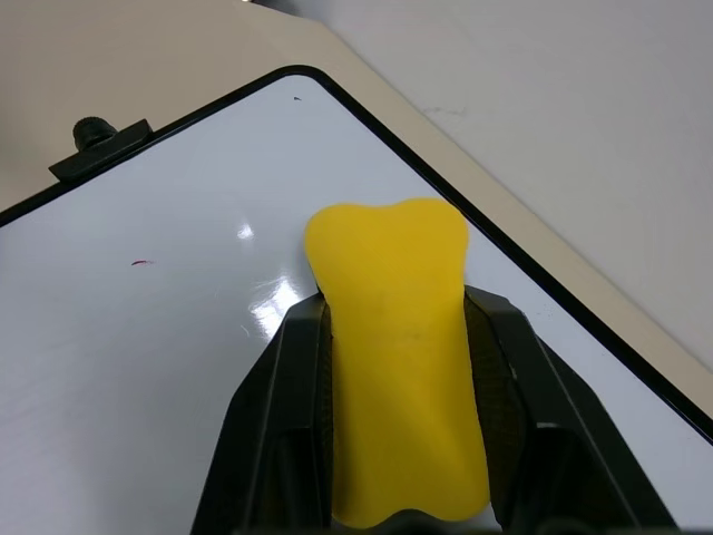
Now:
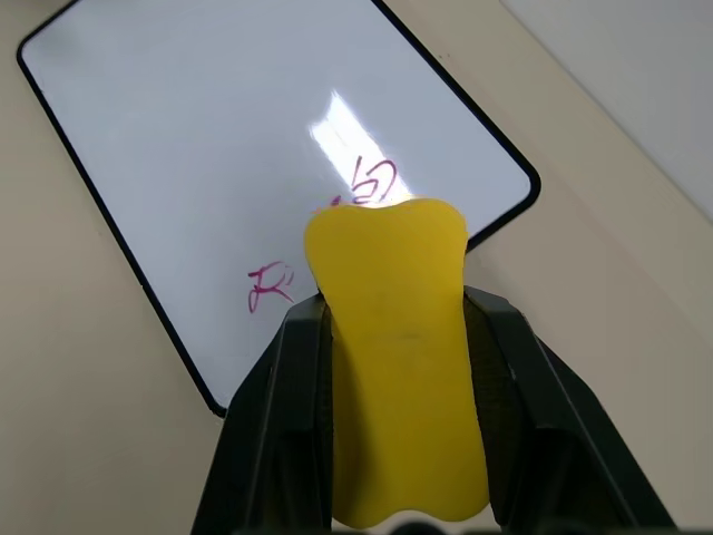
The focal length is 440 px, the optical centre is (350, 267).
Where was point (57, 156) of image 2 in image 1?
out of view
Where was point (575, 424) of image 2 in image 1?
on the gripper
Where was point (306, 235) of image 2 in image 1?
moved
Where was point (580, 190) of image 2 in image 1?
out of view
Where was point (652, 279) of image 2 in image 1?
out of view
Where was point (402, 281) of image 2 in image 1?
moved
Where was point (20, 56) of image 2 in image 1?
out of view
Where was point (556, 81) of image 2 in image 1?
out of view
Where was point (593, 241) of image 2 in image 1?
out of view
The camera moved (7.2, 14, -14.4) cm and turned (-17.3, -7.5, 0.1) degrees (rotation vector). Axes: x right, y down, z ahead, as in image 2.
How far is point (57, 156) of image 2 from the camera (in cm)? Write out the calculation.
In image 1: out of view, so can't triangulate
Estimated depth ~ 25.8 cm
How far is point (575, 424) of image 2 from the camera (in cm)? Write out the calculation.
In image 1: it moves with the camera, so can't triangulate
Estimated depth ~ 6.1 cm
